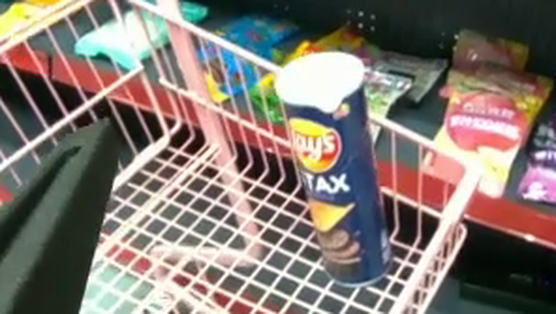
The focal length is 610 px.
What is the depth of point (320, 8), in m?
1.047
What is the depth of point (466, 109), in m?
0.829
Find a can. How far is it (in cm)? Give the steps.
Pixel: (337, 192)
Edges: (300, 174), (374, 163)
Span in the image = √((374 - 300)² + (174 - 163)²) = 75 px
Real span ≈ 5.8 cm
Depth = focal length · real span / span in the image = 610 · 5.8 / 75 = 47.2 cm
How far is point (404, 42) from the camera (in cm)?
102.0
